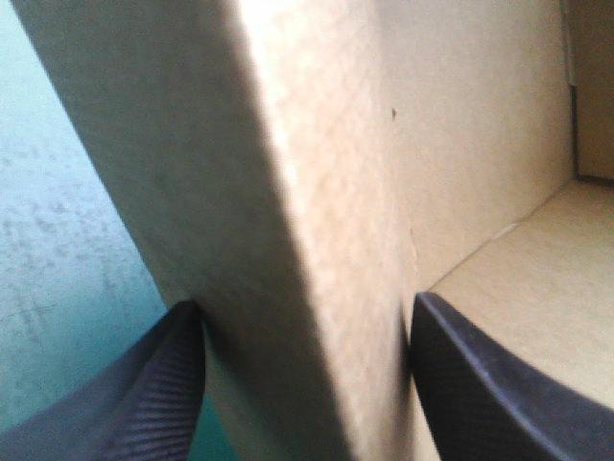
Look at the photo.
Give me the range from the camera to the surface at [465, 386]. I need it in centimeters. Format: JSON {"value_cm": 8.5}
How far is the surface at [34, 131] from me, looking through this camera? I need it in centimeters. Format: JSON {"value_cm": 35.2}
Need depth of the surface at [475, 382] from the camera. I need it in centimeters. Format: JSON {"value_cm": 8.0}
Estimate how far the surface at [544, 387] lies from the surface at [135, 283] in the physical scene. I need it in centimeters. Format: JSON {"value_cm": 31.1}
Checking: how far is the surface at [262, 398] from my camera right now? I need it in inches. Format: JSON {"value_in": 4.6}
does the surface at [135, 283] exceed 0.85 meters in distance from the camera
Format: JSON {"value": false}
